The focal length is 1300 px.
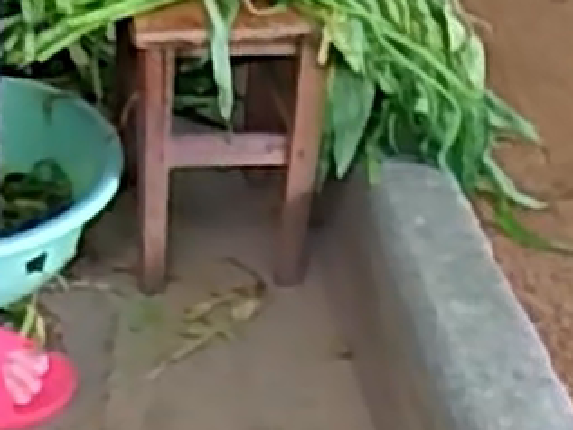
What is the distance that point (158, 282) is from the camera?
126.5 cm

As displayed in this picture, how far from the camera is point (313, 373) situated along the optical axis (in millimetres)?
1177

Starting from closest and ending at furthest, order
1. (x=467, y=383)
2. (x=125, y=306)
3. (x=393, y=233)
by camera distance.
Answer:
(x=467, y=383) < (x=393, y=233) < (x=125, y=306)

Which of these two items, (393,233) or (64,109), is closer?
(393,233)

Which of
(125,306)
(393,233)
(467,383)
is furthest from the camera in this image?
(125,306)

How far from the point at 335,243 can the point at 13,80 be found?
0.380 m

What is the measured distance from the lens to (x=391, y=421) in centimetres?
112.4

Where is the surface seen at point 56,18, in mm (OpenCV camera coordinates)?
(-192, -164, 1081)

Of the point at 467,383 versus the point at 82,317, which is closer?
the point at 467,383

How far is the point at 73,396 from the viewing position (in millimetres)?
1118

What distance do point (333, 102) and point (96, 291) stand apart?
0.292 metres

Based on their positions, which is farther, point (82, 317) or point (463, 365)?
point (82, 317)

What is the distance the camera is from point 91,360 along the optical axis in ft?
3.888

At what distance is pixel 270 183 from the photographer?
1395 mm

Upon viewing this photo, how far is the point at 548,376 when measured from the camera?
3.169ft

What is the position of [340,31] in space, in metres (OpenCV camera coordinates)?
(0.047, -0.160, 1.134)

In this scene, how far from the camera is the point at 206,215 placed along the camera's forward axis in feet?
4.517

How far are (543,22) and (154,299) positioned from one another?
2.402ft

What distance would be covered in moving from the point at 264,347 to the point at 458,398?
0.279 meters

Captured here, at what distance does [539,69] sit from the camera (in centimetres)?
154.8

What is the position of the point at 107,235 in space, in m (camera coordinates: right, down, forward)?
(-0.182, 0.021, 1.315)

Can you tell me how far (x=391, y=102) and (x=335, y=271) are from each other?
17.7 cm

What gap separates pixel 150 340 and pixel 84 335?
63 millimetres
